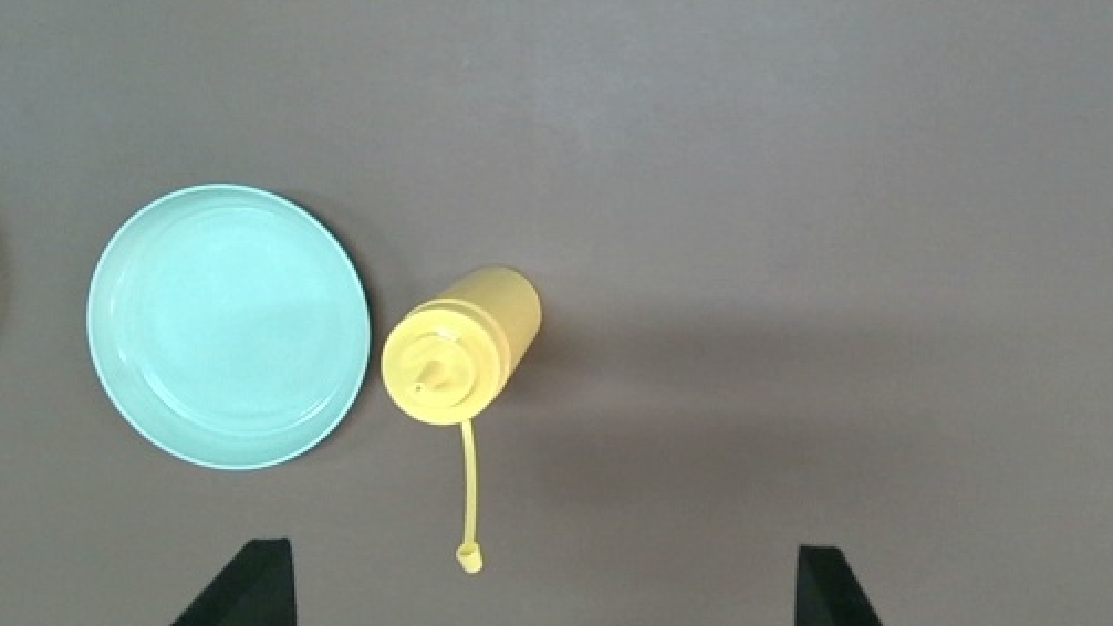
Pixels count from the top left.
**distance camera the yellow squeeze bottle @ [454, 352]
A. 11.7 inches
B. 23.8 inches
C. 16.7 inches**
C. 16.7 inches

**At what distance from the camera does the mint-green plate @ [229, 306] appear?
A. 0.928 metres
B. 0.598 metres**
B. 0.598 metres

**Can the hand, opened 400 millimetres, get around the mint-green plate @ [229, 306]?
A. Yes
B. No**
A. Yes

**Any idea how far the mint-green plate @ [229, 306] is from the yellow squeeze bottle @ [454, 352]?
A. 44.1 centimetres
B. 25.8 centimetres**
B. 25.8 centimetres

